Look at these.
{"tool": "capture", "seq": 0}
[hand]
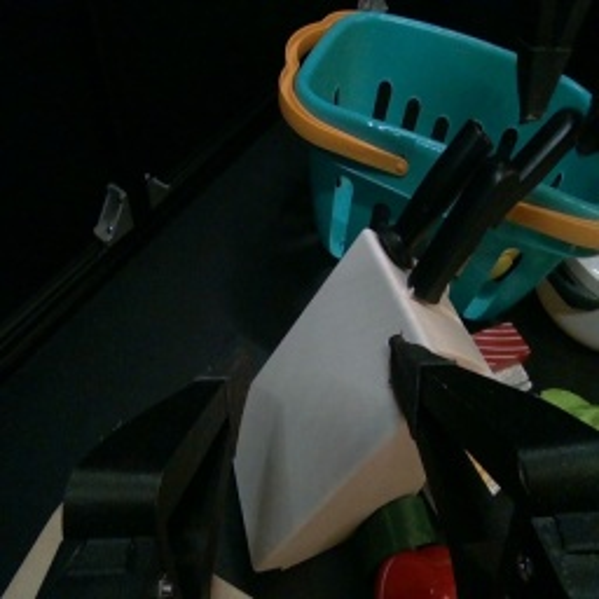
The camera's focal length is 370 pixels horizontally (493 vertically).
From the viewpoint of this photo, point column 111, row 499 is 7 centimetres away.
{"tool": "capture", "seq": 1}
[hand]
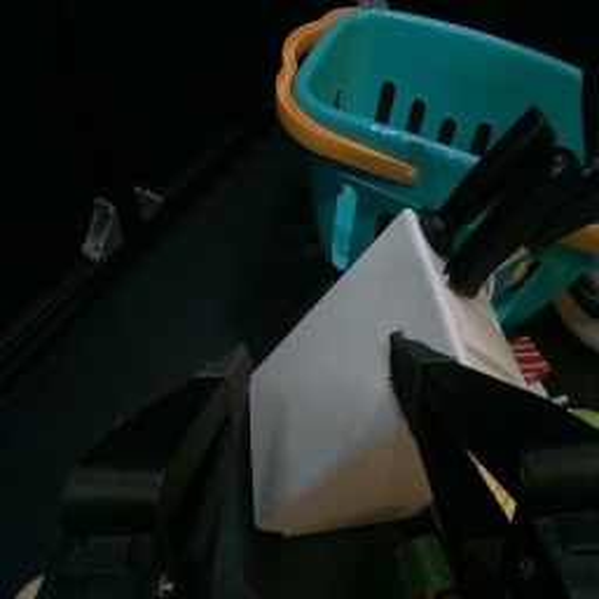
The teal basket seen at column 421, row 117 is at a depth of 35 centimetres.
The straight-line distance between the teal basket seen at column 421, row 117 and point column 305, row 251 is 15 centimetres.
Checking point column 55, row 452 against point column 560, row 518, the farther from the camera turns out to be point column 55, row 452.
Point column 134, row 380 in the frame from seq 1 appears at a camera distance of 25 centimetres.
